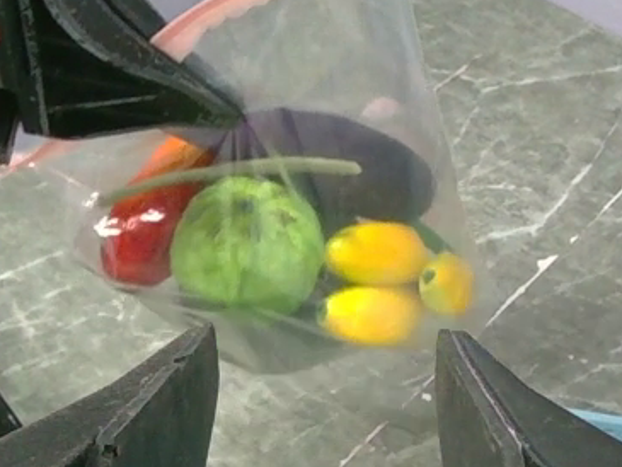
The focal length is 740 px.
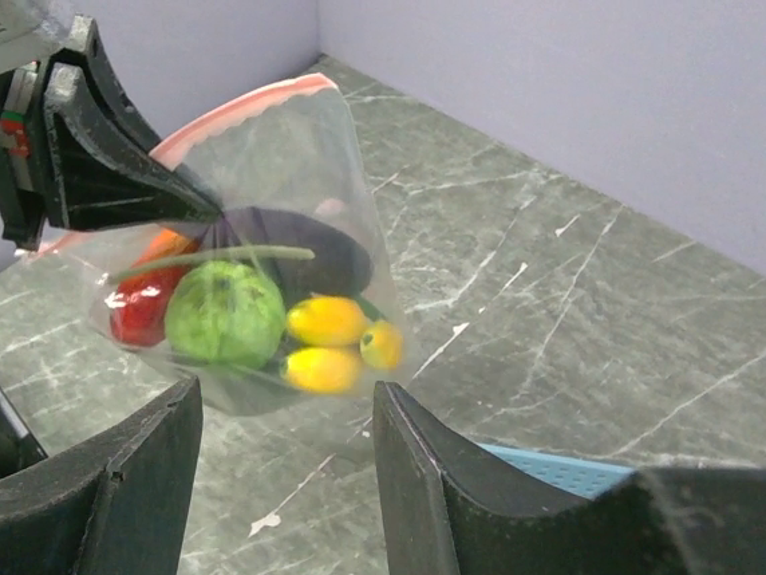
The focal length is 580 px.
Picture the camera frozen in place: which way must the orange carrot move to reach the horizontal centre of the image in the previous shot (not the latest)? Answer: right
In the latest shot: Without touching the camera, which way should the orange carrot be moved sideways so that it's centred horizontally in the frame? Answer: right
